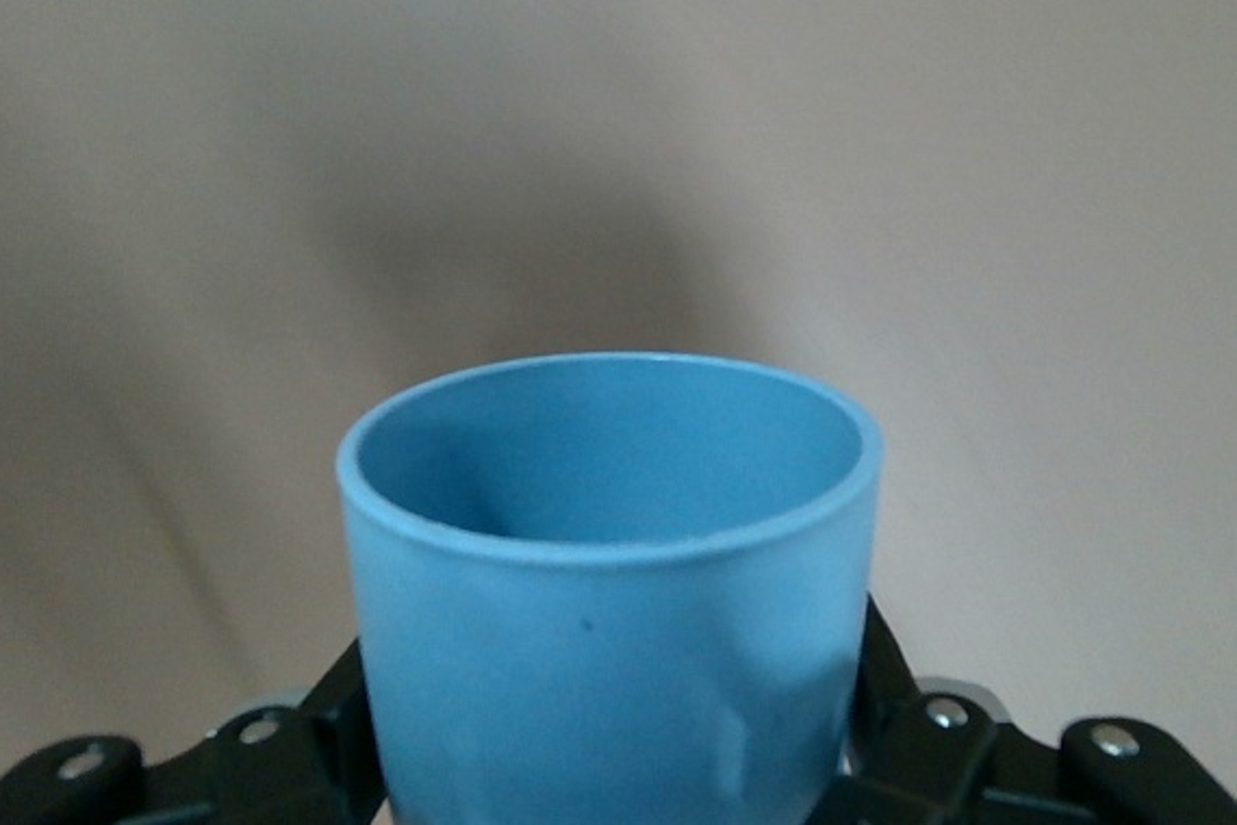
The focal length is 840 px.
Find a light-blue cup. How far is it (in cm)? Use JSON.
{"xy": [613, 548], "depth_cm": 9.2}
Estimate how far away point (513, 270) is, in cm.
25.3
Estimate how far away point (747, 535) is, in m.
0.097
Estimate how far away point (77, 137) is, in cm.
25.4
